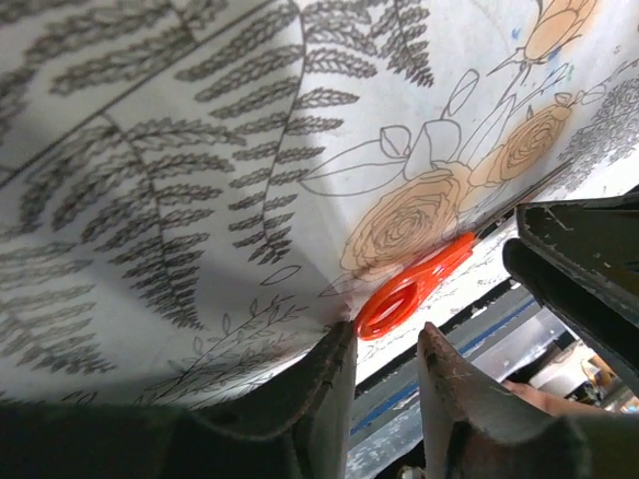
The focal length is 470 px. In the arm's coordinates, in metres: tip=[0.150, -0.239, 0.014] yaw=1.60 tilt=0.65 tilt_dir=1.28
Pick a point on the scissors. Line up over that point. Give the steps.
Scissors: pixel (398, 298)
Going straight down, the gripper lands at: (382, 326)
Gap right in the image ≈ 0.008 m
Gap up in the image ≈ 0.007 m
Image right, in the arm's axes = (cos(yaw), sin(yaw)) = (cos(1.60), sin(1.60)) = (-0.029, 1.000)
Image up, in the arm's axes = (-sin(yaw), cos(yaw)) = (-1.000, -0.029)
Move = gap right · image right + gap up · image up = 0.008 · (-0.029, 1.000) + 0.007 · (-1.000, -0.029) = (-0.007, 0.008) m
Target = tip + move = (0.150, -0.239) + (-0.007, 0.008) = (0.143, -0.231) m
Length of the move = √((-0.007)² + 0.008²) = 0.011 m
Already lined up (within 0.02 m)? 0.011 < 0.02, so yes
